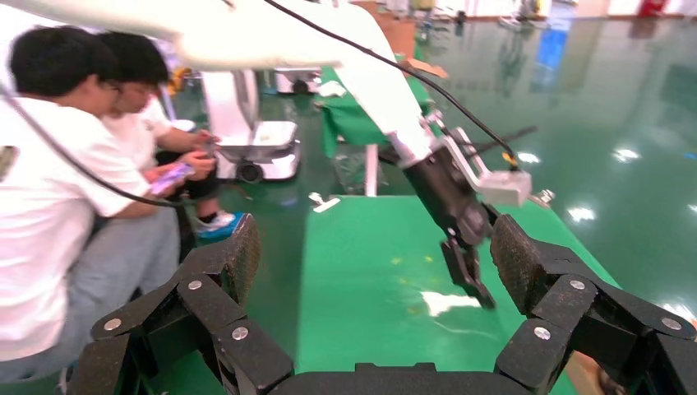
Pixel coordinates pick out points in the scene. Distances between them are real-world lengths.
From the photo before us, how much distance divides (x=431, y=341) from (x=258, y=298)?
103.8cm

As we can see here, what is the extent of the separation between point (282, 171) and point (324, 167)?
298 mm

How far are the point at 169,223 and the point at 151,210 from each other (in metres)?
0.091

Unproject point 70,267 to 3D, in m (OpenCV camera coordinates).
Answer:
(-0.642, 0.152, 0.812)

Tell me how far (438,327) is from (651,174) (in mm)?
2389

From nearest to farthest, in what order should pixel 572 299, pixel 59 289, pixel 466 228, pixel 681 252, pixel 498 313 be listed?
1. pixel 572 299
2. pixel 466 228
3. pixel 498 313
4. pixel 59 289
5. pixel 681 252

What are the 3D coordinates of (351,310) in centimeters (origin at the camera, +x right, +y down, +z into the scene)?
(0.1, 18.6, 61.1)

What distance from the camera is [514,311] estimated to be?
0.606 m

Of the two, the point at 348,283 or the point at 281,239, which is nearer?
the point at 348,283

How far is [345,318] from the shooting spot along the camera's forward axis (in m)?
0.596

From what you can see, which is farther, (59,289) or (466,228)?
(59,289)

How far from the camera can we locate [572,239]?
0.765m

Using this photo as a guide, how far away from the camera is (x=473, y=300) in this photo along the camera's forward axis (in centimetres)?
62.7

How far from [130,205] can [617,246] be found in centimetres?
199.0

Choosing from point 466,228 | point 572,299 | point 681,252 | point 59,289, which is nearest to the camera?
point 572,299

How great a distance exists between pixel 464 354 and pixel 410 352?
0.269 ft

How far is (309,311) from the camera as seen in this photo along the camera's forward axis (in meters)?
0.608

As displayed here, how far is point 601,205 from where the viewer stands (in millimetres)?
1952

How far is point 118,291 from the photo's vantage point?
86.1 centimetres

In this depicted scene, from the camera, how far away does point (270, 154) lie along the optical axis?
2135 mm

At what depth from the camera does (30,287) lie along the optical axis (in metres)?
0.716

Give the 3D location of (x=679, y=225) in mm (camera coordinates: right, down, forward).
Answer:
(1659, 124, 1793)

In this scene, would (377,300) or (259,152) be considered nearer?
(377,300)
